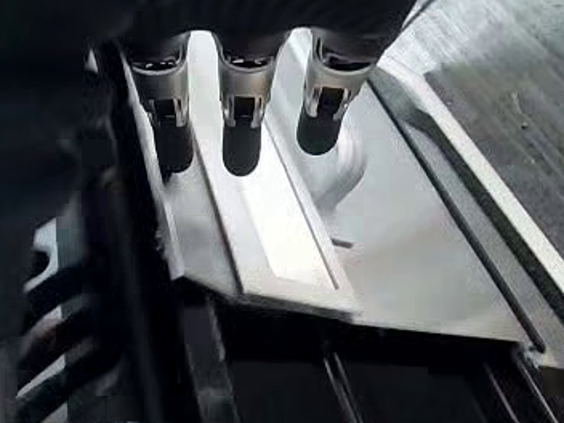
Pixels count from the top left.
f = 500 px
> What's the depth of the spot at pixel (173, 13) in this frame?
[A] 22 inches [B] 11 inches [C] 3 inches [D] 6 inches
[C]
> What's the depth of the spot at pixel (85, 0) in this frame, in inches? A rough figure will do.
2 inches
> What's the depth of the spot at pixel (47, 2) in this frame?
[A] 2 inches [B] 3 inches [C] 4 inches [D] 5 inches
[A]
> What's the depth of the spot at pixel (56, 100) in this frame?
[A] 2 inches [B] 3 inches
[A]
